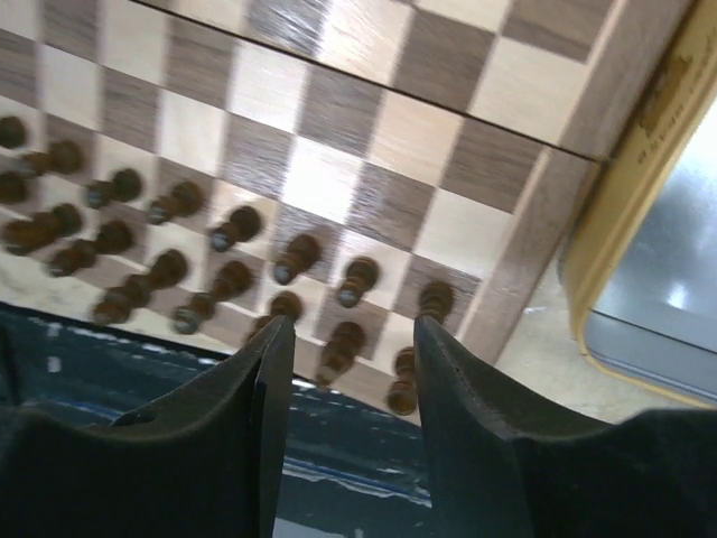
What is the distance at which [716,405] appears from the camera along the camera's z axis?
17.0 cm

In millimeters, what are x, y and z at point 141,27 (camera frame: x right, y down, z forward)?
(-88, -98, 197)

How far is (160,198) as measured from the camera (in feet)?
0.68

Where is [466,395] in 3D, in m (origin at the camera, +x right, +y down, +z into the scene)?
(0.019, 0.022, 0.086)

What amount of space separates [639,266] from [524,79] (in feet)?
0.31

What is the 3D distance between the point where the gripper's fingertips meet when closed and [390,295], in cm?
6.7

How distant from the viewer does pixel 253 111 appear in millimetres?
199

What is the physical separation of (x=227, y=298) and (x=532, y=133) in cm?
14.5

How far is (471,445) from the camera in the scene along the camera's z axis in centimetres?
7.9

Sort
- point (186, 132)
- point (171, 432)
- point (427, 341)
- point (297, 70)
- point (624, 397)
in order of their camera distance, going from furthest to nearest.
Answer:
point (624, 397), point (186, 132), point (297, 70), point (427, 341), point (171, 432)

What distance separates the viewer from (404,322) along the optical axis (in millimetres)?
218

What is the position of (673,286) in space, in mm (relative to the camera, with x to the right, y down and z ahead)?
(132, 7, 202)

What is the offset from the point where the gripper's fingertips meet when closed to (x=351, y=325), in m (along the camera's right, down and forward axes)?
(-0.002, 0.008, 0.074)

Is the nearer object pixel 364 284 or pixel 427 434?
pixel 427 434

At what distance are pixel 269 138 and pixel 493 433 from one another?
0.540 feet

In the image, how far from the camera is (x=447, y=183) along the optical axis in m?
0.19

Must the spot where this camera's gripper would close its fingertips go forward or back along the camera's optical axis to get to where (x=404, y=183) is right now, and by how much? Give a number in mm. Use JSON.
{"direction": "forward", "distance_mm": 44}

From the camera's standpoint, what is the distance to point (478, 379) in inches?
3.69

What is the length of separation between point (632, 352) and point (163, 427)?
0.21 m

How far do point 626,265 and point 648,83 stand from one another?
76 millimetres

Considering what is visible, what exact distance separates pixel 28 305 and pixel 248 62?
23.5 cm

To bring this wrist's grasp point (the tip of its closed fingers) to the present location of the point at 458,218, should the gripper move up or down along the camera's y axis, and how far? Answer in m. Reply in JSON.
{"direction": "up", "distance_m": 0.038}

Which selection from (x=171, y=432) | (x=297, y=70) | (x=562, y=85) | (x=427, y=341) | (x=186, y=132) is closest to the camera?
(x=171, y=432)

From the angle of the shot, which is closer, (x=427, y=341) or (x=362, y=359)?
(x=427, y=341)

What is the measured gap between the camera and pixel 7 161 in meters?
0.24

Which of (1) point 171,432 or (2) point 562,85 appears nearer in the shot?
(1) point 171,432

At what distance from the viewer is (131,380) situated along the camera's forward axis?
31.1 centimetres
